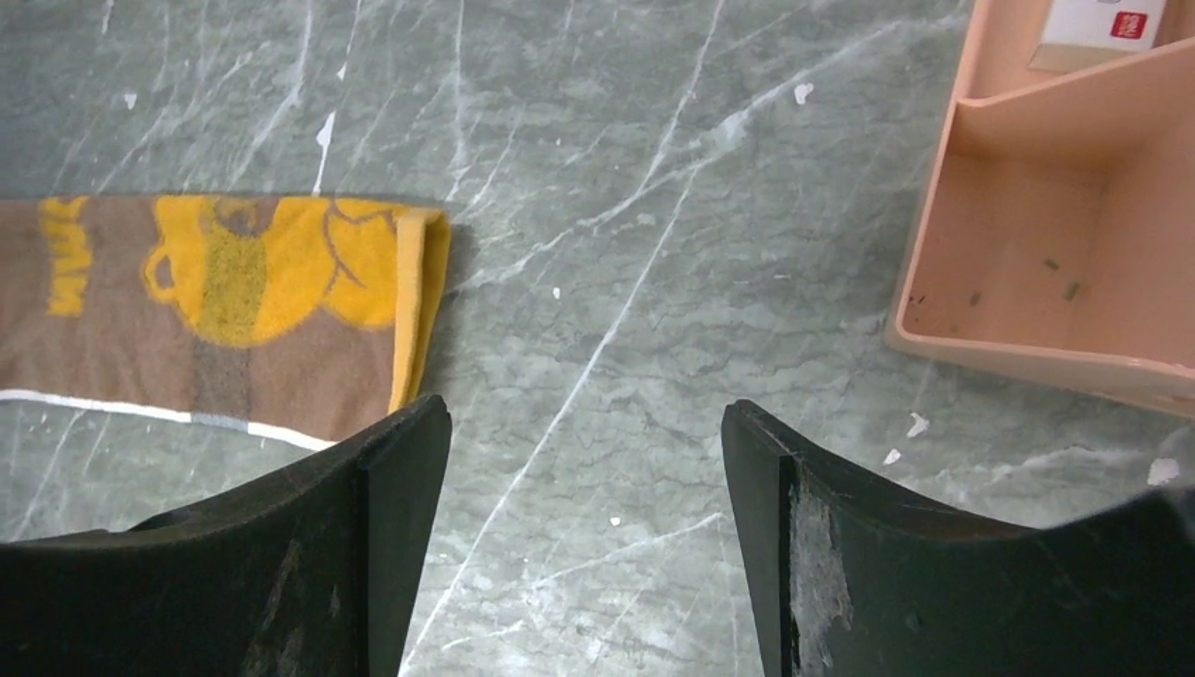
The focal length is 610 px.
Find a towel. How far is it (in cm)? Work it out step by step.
Pixel: (230, 310)
Edges: (222, 425), (225, 196)
Apparent size = √((225 - 222)² + (425 - 196)²) = 229 px
Physical size ≈ 13.6 cm
Distance = focal length · physical size / apparent size = 610 · 13.6 / 229 = 36.2 cm
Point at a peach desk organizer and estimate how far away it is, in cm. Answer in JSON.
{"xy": [1047, 285], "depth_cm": 22.5}
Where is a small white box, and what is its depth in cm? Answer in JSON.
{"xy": [1097, 31], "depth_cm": 19.4}
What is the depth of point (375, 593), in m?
0.102
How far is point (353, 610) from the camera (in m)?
0.093
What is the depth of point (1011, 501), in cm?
22.3
